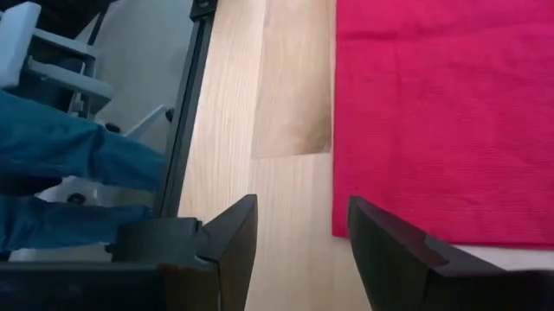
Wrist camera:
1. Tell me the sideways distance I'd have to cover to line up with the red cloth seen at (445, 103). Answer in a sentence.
Seen from the wrist camera, the red cloth seen at (445, 103) is offset from the fingertips by 7.1cm right.
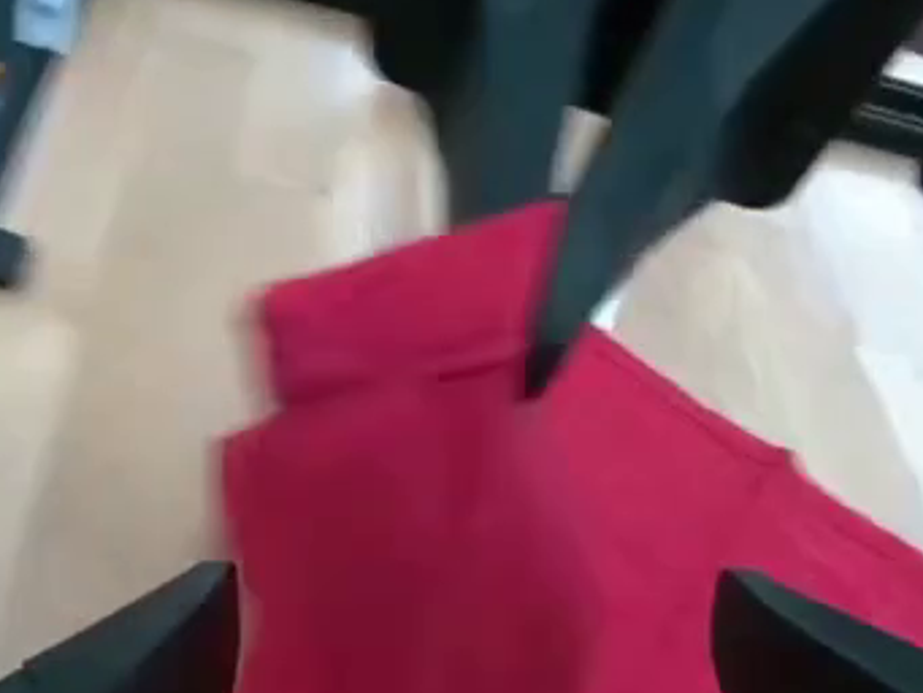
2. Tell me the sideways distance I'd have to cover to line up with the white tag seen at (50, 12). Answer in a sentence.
Seen from the wrist camera, the white tag seen at (50, 12) is offset from the fingertips by 17.5cm left.
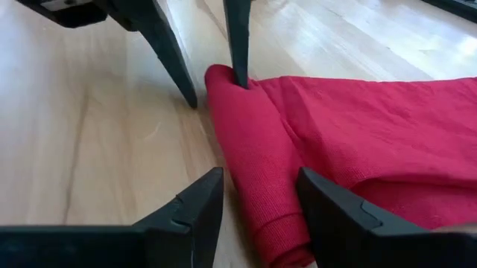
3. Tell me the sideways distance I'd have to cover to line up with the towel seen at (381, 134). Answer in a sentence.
Seen from the wrist camera, the towel seen at (381, 134) is offset from the fingertips by 7.6cm right.
